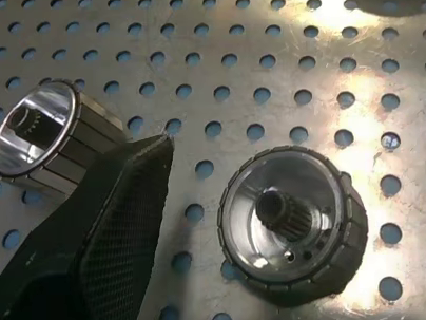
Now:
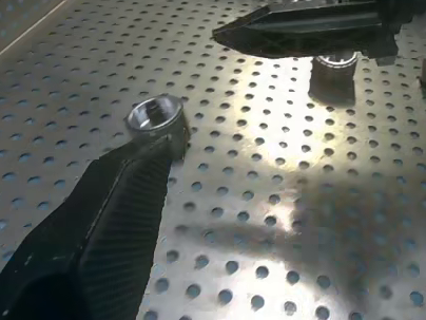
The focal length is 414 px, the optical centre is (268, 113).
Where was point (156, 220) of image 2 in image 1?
on the gripper
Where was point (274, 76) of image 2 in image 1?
out of view
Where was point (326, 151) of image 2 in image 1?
[384, 134]
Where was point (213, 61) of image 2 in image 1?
out of view
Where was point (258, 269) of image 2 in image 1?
out of view
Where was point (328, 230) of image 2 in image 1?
out of view
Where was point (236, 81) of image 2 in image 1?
out of view
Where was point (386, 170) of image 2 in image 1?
out of view
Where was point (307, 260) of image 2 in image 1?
out of view
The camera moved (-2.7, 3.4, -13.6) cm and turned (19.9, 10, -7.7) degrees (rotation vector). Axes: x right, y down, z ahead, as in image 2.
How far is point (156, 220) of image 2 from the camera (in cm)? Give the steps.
Match in image 1: it moves with the camera, so can't triangulate
Depth by eye ≈ 9.0 cm
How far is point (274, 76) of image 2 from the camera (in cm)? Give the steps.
Match in image 1: out of view, so can't triangulate
Depth by eye ≈ 33.0 cm
